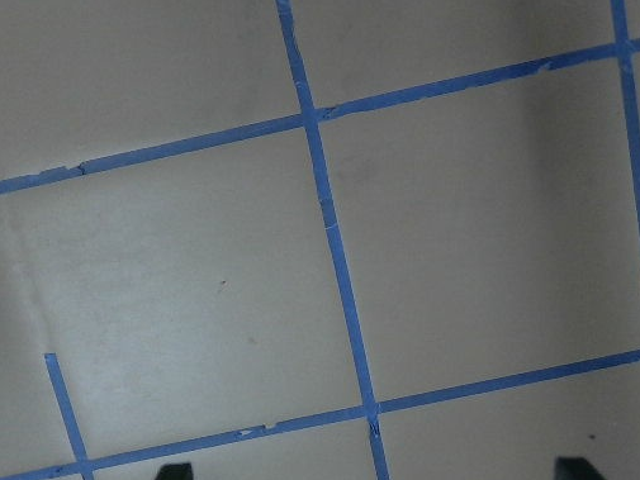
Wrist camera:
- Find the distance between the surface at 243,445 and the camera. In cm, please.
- Approximately 48.8cm.
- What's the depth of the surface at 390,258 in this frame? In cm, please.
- 46.4cm, roughly.
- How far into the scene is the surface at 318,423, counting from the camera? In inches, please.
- Roughly 19.1in from the viewpoint.
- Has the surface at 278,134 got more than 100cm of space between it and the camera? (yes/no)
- no
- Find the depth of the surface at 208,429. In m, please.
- Maybe 0.487m.
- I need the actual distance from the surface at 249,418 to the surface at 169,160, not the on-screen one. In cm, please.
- About 21.9cm.
